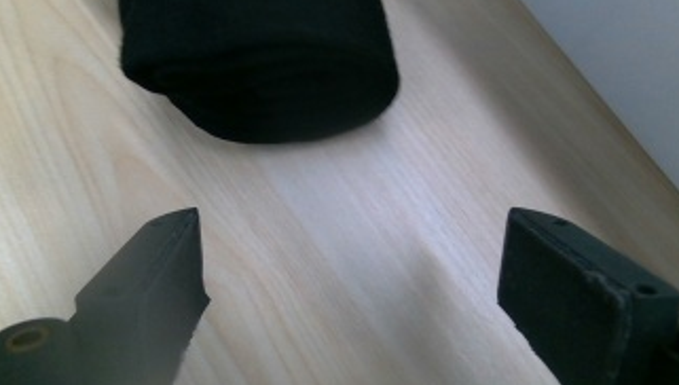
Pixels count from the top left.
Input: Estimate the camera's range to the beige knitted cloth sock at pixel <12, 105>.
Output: I can't answer that: there isn't a beige knitted cloth sock in the photo.
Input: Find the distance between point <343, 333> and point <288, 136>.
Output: roughly 0.062 metres
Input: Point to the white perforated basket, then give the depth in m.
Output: I'd need a view that shows the white perforated basket, and this one doesn't.
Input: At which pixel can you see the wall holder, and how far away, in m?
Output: I can't find the wall holder in this picture.
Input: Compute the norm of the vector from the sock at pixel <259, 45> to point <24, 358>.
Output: roughly 0.081 metres
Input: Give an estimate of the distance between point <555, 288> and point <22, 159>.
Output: roughly 0.158 metres
